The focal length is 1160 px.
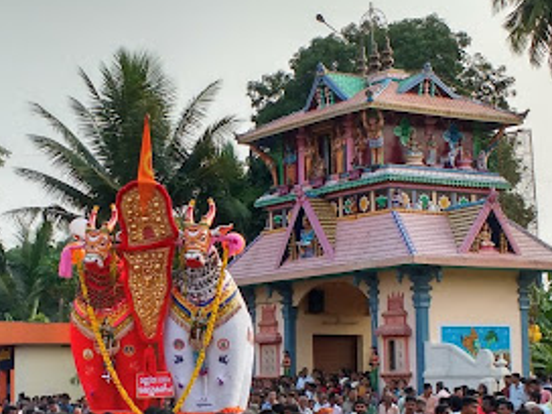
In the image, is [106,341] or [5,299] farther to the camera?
[5,299]

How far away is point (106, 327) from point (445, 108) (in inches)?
528

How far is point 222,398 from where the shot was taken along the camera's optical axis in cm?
1701

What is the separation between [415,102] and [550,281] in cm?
1214

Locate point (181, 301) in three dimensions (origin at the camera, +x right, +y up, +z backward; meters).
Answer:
(-1.43, -1.43, -17.51)

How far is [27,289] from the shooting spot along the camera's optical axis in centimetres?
3885

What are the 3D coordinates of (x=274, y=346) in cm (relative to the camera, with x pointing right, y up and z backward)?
(-3, -360, -3002)

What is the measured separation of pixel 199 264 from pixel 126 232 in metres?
1.39

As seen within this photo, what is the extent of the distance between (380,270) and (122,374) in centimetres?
1040

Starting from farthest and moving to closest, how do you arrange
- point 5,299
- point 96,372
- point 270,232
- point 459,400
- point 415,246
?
point 5,299 → point 270,232 → point 415,246 → point 96,372 → point 459,400

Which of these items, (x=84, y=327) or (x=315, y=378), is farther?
(x=315, y=378)

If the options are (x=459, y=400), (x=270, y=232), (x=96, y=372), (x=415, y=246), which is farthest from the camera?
(x=270, y=232)

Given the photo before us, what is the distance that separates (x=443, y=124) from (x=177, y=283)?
13.1 m

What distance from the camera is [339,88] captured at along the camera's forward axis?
29827mm

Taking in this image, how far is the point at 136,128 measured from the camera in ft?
104

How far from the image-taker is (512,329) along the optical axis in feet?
91.0

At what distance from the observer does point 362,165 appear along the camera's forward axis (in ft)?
94.4

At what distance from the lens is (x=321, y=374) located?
27.9 m

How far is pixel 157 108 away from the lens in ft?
105

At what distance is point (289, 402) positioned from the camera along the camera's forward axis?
17110 millimetres

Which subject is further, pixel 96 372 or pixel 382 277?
pixel 382 277

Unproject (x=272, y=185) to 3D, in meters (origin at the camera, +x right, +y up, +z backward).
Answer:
(-0.11, 0.64, -35.30)

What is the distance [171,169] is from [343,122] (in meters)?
6.12
